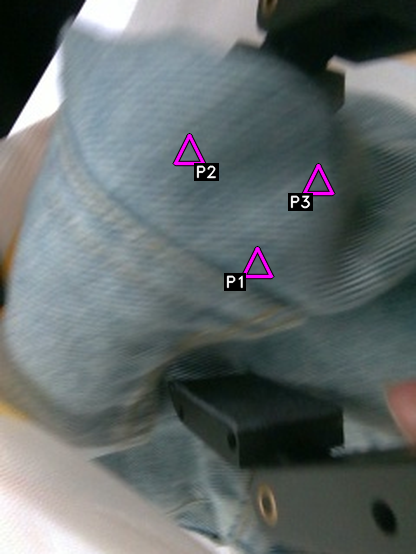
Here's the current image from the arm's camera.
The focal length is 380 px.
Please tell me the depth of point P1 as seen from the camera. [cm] 7.8 centimetres
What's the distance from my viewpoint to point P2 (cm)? 7.1 centimetres
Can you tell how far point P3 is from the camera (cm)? 7.7 centimetres
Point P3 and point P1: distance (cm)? 2.1 centimetres
